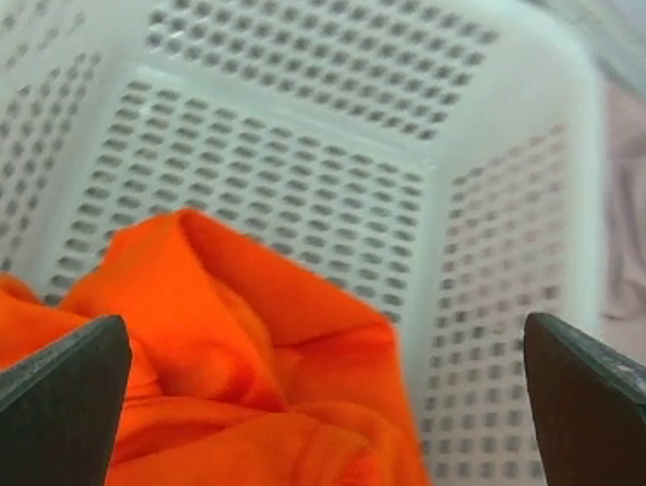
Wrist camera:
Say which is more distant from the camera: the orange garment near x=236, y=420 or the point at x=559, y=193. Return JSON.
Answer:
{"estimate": "point at x=559, y=193"}
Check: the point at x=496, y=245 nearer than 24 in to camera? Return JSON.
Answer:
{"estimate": true}
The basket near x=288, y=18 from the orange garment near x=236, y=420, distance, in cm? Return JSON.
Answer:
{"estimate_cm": 20.4}
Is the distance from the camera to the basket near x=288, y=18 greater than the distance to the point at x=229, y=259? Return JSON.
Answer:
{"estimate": true}
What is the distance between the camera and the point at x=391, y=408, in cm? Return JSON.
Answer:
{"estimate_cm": 29.5}
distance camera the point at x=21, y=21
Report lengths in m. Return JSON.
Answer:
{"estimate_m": 0.260}
